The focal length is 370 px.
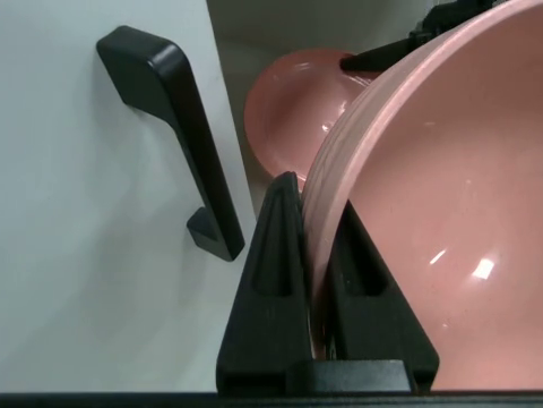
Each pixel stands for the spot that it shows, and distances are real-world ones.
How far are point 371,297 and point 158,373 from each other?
0.142 metres

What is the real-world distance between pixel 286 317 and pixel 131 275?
0.085 m

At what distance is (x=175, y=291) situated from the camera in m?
0.164

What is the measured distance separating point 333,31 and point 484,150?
16.36 inches

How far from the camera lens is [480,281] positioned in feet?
0.538

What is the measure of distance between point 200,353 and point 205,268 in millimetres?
62

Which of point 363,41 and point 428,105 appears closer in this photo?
point 428,105

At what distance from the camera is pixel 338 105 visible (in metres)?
0.388

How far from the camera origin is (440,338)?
0.514ft

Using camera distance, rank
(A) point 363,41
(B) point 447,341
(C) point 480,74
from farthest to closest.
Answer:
(A) point 363,41
(B) point 447,341
(C) point 480,74

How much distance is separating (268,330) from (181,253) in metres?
0.095

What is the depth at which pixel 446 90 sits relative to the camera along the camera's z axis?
125 millimetres

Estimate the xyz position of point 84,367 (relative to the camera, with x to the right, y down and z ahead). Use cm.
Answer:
(-6.9, 6.0, 13.5)

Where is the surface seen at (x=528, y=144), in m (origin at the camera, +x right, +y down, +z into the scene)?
(0.104, -0.024, 0.146)

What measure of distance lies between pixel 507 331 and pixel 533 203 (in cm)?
5.7

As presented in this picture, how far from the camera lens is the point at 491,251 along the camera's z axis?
0.165 metres

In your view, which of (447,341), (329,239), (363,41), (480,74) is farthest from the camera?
(363,41)

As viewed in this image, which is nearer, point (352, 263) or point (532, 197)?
point (352, 263)

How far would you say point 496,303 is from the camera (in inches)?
6.37

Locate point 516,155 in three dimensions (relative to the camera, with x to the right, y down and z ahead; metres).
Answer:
(0.102, -0.020, 0.150)

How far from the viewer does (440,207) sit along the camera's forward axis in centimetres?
15.9

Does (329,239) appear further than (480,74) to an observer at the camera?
No

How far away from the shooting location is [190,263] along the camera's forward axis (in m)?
0.166
